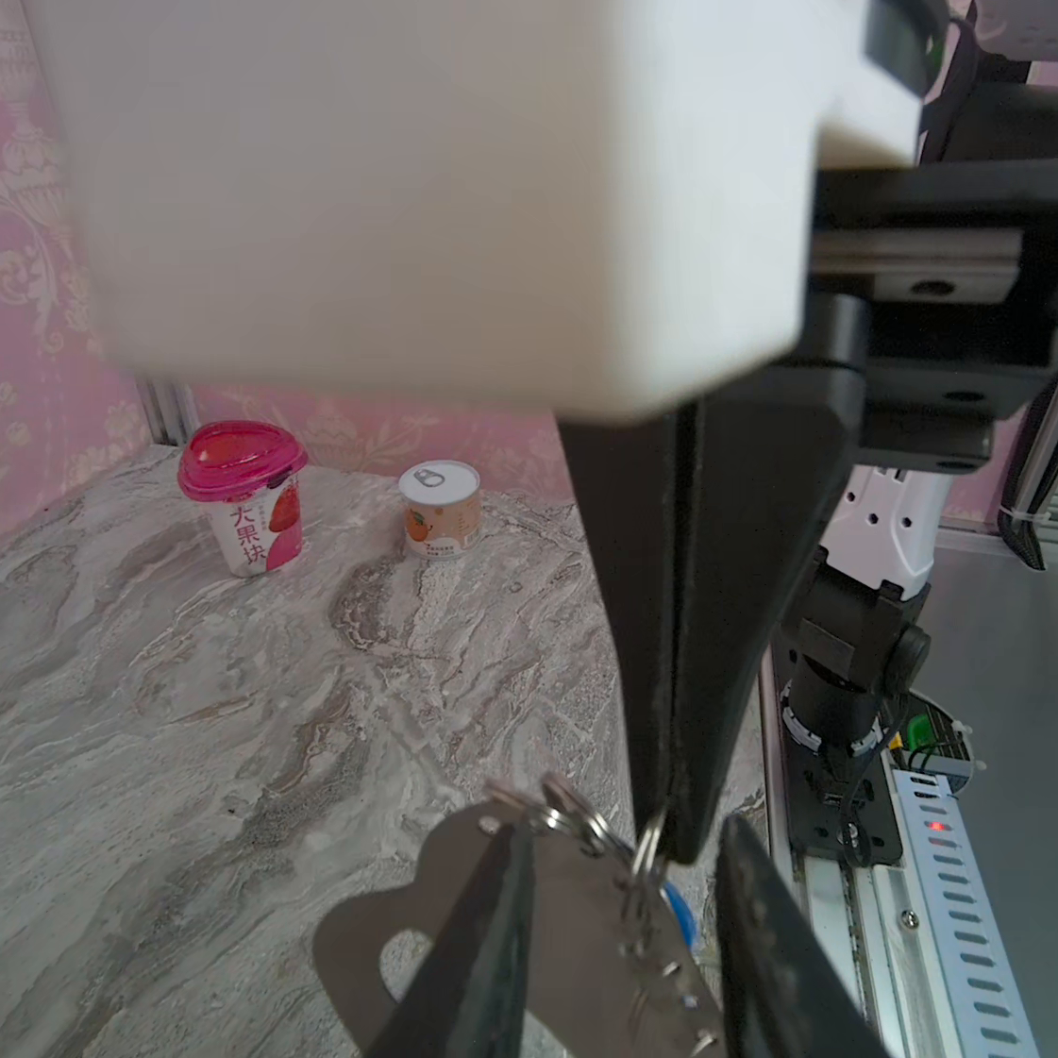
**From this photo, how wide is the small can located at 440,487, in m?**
0.068

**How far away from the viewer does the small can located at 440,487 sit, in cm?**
60.6

